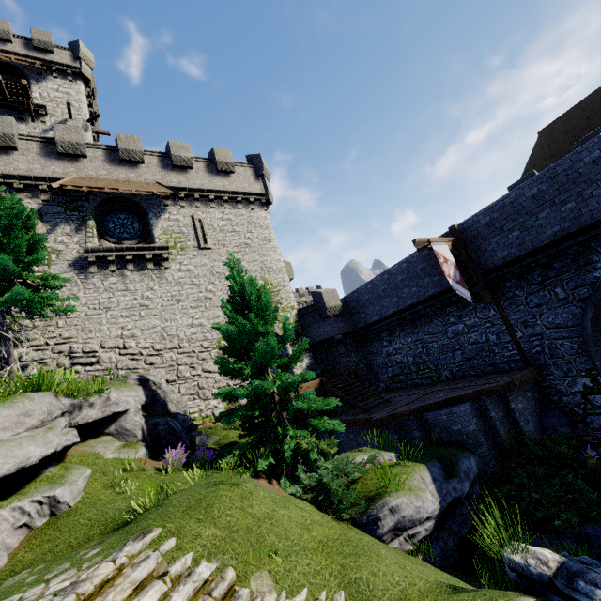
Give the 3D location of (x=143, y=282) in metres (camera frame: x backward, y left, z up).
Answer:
(-16.89, 8.84, 1.03)

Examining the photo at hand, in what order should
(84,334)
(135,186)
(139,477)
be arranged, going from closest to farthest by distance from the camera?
(139,477) < (84,334) < (135,186)

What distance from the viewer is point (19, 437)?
19.3 ft

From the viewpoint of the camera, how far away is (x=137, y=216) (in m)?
18.9

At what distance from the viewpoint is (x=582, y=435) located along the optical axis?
11.8m

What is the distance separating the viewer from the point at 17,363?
1027 cm

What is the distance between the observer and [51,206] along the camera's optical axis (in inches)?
633

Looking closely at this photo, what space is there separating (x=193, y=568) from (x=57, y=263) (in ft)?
54.0

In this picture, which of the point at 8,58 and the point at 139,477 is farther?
the point at 8,58

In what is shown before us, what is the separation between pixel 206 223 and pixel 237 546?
1868 centimetres

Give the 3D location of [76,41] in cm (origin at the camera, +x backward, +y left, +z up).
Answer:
(-2591, 1931, 2230)

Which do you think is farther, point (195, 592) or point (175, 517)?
point (175, 517)

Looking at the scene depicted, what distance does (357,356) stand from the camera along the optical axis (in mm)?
21078

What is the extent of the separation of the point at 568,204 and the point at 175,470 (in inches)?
618

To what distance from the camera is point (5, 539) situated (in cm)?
518

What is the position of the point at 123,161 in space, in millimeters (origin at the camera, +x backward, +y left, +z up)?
(-18469, 10879, 8513)

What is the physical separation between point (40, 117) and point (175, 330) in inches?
828

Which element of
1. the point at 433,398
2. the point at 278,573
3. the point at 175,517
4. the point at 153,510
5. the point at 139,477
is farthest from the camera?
the point at 433,398

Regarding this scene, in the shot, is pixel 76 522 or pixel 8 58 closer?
pixel 76 522

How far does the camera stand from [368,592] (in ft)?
14.8

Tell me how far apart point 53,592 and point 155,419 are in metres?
6.67

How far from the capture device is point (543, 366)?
12.6 m

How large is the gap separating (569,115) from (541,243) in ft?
114
